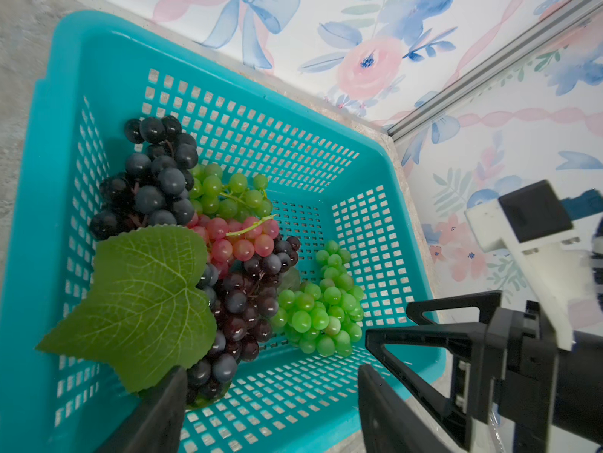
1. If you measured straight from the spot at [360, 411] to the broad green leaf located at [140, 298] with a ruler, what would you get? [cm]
10.3 centimetres.
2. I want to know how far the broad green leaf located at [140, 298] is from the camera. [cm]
11.1 centimetres.
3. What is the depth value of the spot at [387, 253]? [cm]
33.7 centimetres.
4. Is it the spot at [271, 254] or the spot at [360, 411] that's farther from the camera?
The spot at [271, 254].
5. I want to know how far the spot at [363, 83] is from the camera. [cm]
52.9 centimetres.
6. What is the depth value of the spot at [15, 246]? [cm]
9.0 centimetres.
